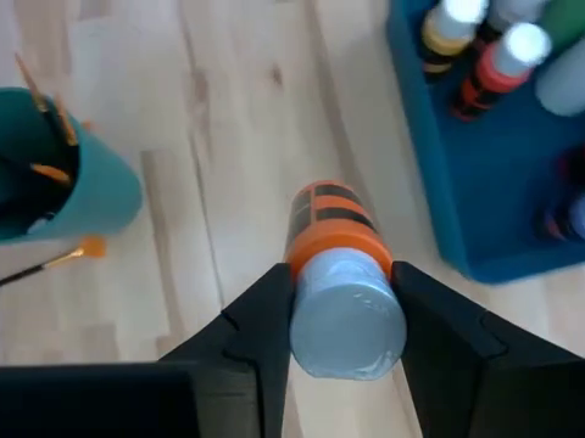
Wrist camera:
<question>how about the orange bottle located at (333,231), is it farther than 6 centimetres from the camera</question>
<answer>yes</answer>
<question>Range to the tray located at (497,231)?</question>
<answer>The tray located at (497,231) sits about 32.8 centimetres away.</answer>
<question>Give me the range from the camera to the spot at (570,273).</question>
<answer>About 32.4 centimetres.</answer>
